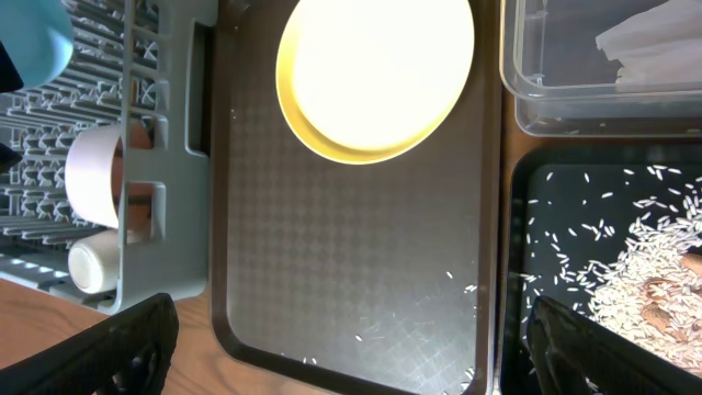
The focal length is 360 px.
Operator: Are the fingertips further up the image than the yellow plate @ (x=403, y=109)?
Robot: No.
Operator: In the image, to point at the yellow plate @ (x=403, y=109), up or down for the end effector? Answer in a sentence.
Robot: To aim directly at the yellow plate @ (x=403, y=109), the end effector must shift, in its own camera frame, up.
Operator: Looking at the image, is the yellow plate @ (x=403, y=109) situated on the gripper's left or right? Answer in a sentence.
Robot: Compared with the jaws, the yellow plate @ (x=403, y=109) is off to the right.
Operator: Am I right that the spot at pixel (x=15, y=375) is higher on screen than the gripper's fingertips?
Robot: No.
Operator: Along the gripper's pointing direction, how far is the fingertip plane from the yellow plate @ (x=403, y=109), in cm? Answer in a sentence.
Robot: Projected onto the approach axis, the distance from the fingertips to the yellow plate @ (x=403, y=109) comes to 24.1 centimeters.
